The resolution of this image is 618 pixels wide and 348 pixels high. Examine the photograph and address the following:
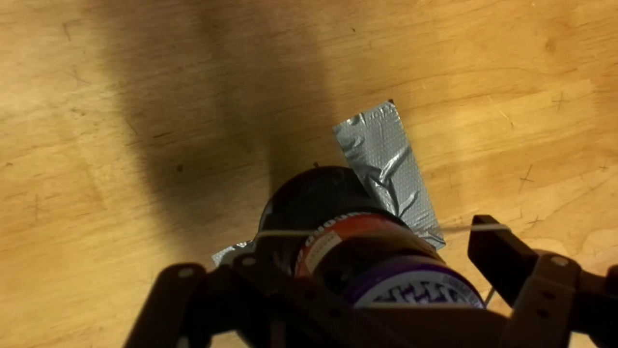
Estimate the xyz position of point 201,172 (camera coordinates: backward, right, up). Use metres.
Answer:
(-0.239, -0.073, 0.003)

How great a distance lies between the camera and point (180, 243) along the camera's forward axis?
0.810 feet

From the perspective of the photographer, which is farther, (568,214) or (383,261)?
(568,214)

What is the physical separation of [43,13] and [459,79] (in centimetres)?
26.8

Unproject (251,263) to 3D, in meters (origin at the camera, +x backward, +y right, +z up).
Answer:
(-0.114, -0.019, -0.028)

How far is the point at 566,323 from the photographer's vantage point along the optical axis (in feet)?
0.267

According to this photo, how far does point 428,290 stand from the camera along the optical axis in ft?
0.419

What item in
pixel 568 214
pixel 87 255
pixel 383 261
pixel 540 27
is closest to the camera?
pixel 383 261

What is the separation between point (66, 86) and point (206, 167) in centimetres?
9.4

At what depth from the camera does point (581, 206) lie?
0.298 meters

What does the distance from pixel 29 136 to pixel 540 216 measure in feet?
1.231

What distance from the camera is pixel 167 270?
108mm

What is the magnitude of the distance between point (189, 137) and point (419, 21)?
17.5 centimetres

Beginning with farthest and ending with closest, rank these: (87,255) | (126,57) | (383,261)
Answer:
(87,255) → (126,57) → (383,261)

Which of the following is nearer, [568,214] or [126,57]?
[126,57]

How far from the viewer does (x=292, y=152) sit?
247 mm

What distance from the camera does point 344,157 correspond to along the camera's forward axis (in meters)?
0.254

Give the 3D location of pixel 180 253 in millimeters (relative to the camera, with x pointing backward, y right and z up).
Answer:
(-248, -91, -54)

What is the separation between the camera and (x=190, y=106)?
0.752 ft

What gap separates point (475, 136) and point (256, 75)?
0.169 m

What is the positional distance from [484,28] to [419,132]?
8.5cm

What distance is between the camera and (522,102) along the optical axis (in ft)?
0.884

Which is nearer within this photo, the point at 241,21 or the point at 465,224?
the point at 241,21
